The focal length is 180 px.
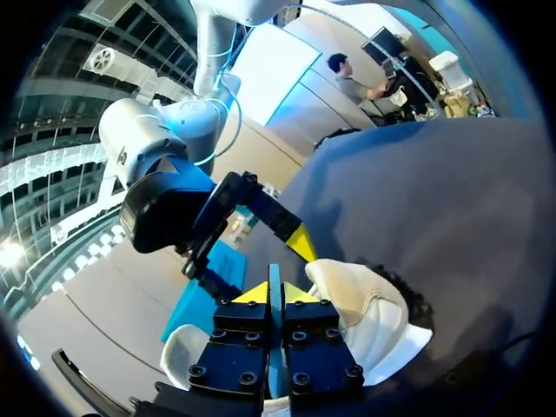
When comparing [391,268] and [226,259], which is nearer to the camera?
[391,268]

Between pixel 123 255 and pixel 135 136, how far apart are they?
7.376ft

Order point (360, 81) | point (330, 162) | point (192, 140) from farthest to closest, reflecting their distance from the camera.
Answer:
point (360, 81) > point (330, 162) > point (192, 140)

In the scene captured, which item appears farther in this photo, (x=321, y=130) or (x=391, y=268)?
(x=321, y=130)

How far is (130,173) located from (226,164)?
7.524 feet

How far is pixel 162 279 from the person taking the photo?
181.7cm

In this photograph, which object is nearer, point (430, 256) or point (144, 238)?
point (144, 238)

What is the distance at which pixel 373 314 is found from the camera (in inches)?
3.43

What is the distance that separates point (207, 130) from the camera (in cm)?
26.8

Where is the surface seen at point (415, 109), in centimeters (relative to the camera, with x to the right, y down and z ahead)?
(147.3, -110.0, 129.1)

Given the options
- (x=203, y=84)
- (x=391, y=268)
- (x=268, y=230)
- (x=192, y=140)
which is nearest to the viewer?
(x=391, y=268)

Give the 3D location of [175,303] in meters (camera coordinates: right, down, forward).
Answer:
(-1.172, 1.057, 1.718)

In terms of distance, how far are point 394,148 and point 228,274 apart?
0.582 meters

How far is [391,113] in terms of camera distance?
4.832 ft

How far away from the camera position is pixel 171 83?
3.703m

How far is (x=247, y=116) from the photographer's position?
200.1 cm

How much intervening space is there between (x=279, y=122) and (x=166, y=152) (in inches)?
82.37

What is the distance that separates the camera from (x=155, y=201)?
4.16 inches

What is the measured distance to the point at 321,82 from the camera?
1.646 m

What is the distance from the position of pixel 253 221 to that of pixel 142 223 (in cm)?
200.3

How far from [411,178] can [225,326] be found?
0.297 metres

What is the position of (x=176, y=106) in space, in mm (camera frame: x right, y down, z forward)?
(-172, -183, 244)

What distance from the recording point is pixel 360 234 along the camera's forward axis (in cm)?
26.4
